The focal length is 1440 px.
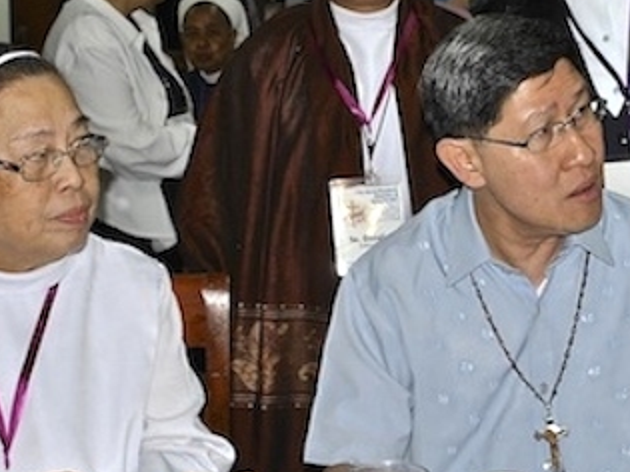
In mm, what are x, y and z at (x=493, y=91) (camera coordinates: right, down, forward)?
(295, -241, 2369)

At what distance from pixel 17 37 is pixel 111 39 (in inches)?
551

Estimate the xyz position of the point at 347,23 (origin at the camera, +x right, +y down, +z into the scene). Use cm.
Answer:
(8, -54, 363)

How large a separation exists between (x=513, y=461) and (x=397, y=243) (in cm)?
43

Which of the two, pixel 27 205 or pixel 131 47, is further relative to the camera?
pixel 131 47

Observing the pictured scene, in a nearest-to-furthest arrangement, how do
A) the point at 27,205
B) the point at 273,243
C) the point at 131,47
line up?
1. the point at 27,205
2. the point at 273,243
3. the point at 131,47

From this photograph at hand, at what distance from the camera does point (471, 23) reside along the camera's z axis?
2.42 m

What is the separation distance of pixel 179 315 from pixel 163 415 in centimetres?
18

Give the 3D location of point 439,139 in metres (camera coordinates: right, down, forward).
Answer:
(0.22, -0.17, 2.49)

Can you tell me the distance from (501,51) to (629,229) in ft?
1.31

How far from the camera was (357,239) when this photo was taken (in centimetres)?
340

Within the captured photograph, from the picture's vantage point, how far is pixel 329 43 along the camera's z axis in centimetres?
358

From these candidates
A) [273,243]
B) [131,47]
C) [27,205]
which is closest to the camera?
[27,205]

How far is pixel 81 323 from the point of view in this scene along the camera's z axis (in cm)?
249

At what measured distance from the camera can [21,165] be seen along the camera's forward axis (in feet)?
7.68

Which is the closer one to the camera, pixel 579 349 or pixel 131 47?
pixel 579 349

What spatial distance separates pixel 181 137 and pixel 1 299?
9.78 ft

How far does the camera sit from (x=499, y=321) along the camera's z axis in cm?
245

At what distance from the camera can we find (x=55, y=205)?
2362mm

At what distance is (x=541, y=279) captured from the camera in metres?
2.49

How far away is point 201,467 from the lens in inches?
94.5

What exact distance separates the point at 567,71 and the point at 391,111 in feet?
3.95
